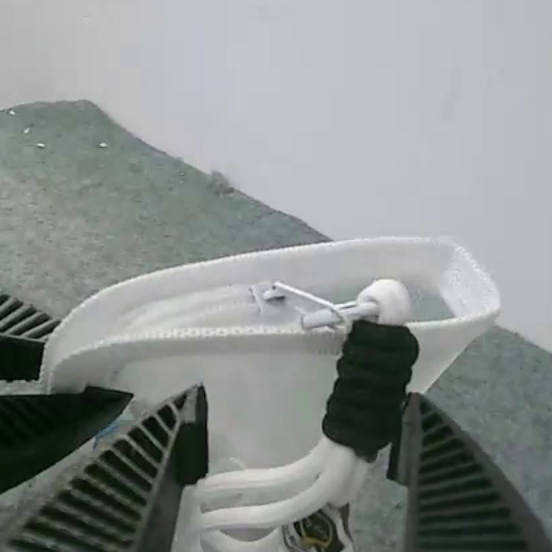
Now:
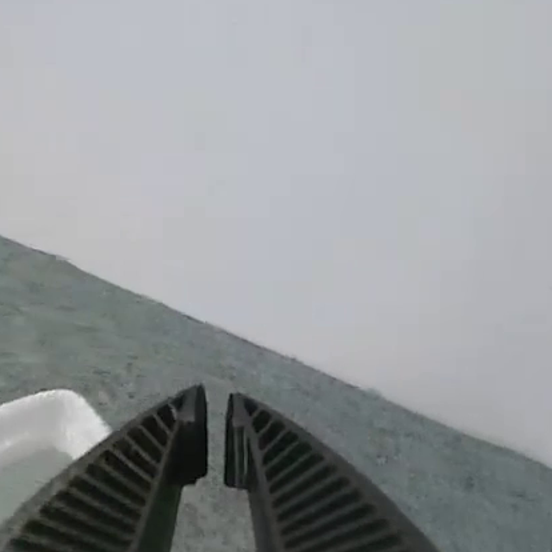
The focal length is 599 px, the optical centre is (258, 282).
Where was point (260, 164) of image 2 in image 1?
[508, 140]
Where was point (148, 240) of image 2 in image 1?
[382, 210]
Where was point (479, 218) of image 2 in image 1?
out of view
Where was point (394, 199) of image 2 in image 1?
out of view
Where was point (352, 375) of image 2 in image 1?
out of view
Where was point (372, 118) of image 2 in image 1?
out of view
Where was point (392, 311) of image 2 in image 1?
out of view
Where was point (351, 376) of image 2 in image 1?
out of view
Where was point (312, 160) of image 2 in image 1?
out of view
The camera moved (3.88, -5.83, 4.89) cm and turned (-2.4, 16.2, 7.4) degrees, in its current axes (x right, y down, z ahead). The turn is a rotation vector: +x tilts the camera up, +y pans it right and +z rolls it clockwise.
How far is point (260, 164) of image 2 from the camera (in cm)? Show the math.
In image 1: (508, 140)
Lens distortion: small
With the camera's turn undone = (508, 140) rotated by (2.4, -16.2, -7.4) degrees = (308, 105)
Shift in y = 105 - 164 = -59 px
Pixels from centre = 105 - 282 = -177 px
Depth = (focal length * move down - pixels from centre * move ahead) / shift = (599 * (-5.83) - (-177) * 4.89) / (-59) = (-3492.17 - (-865.53)) / (-59) = -2626.64 / (-59) = 44.5 cm
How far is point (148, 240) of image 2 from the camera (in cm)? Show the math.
In image 1: (382, 210)
Lens distortion: small
With the camera's turn undone = (382, 210) rotated by (2.4, -16.2, -7.4) degrees = (200, 181)
Shift in y = 181 - 240 = -59 px
Pixels from centre = 181 - 282 = -101 px
Depth = (focal length * move down - pixels from centre * move ahead) / shift = (599 * (-5.83) - (-101) * 4.89) / (-59) = (-3492.17 - (-493.89)) / (-59) = -2998.28 / (-59) = 50.8 cm
